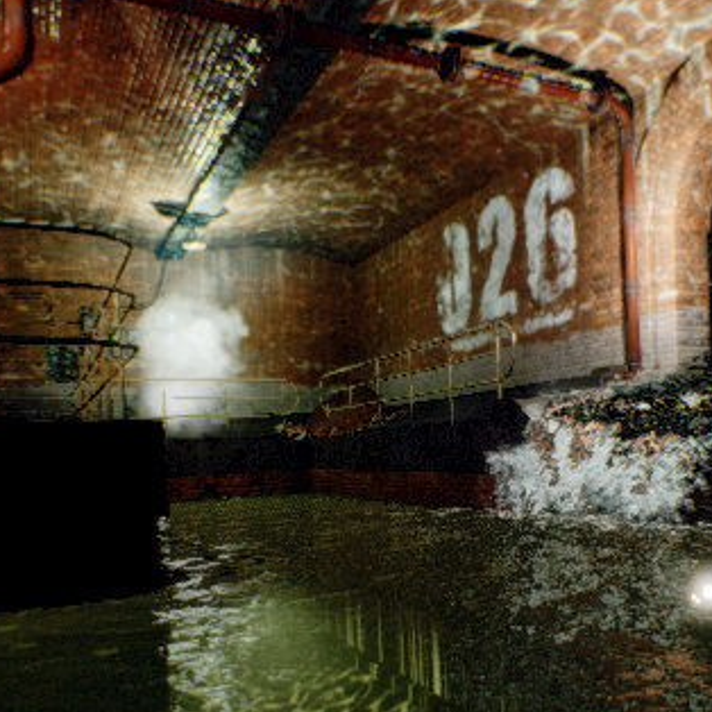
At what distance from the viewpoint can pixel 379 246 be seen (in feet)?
58.7

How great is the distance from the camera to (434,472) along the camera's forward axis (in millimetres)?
11050

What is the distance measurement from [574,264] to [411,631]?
6.55 m

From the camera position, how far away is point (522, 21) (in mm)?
9444

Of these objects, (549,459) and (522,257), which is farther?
(522,257)

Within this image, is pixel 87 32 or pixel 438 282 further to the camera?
pixel 438 282

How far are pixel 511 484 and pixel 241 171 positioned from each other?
269 inches

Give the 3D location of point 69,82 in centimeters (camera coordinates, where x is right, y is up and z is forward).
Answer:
(-376, 348, 1072)

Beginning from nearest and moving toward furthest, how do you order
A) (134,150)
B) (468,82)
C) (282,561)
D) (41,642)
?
1. (41,642)
2. (468,82)
3. (134,150)
4. (282,561)

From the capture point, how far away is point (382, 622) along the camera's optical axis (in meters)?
12.7

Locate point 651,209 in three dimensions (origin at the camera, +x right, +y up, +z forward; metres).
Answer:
(4.06, 1.91, 10.12)

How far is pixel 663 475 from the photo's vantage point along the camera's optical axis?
7032 millimetres

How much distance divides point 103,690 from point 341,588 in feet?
33.1

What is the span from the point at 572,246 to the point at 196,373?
379 inches

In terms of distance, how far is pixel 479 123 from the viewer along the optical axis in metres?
12.0

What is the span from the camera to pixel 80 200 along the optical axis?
15.1 metres

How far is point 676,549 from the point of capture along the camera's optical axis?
6.89 metres

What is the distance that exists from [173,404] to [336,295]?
508 centimetres

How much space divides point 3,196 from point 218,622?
9.21m

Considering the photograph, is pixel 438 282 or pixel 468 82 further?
pixel 438 282

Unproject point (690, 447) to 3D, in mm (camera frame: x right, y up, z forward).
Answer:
(3437, -965, 7158)

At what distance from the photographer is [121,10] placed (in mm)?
9116

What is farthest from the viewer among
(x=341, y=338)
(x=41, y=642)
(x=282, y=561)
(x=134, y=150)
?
(x=341, y=338)
